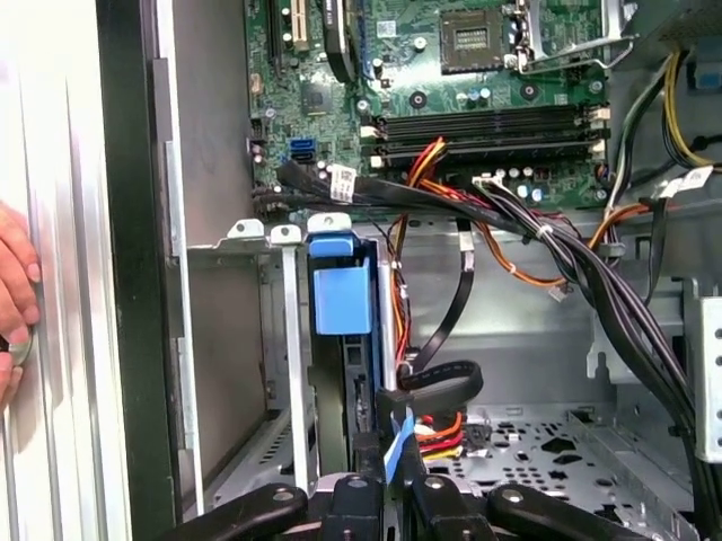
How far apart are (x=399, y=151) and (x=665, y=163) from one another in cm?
17.8

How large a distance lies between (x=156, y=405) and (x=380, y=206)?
14.8 centimetres

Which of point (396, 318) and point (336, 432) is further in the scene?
point (396, 318)

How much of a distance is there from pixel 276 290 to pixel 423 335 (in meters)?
0.114

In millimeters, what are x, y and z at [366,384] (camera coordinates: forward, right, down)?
(183, 3, 45)

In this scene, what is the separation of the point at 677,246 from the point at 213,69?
27.1cm

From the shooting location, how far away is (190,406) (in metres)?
0.175

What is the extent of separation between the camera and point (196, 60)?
237 millimetres

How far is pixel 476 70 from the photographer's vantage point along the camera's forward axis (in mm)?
303

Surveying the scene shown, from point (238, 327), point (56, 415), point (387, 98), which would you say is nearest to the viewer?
point (238, 327)

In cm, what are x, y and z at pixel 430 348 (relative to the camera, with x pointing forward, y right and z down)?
(28.4, 4.5, 4.7)

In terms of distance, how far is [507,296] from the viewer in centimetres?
32.4

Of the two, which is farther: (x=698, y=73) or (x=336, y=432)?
(x=698, y=73)

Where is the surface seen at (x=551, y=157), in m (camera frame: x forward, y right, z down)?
(0.293, 0.127, -0.078)

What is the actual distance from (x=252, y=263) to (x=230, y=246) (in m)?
0.126

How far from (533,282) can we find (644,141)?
12.2cm

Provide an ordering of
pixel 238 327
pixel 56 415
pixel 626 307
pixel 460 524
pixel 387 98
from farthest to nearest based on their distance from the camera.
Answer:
pixel 56 415 → pixel 387 98 → pixel 238 327 → pixel 626 307 → pixel 460 524

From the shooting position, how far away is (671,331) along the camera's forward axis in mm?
300

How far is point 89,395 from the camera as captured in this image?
1.190 ft

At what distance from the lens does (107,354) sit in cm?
35.9

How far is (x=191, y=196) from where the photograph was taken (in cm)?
22.3

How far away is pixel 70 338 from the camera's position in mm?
362

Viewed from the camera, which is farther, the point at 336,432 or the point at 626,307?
the point at 626,307
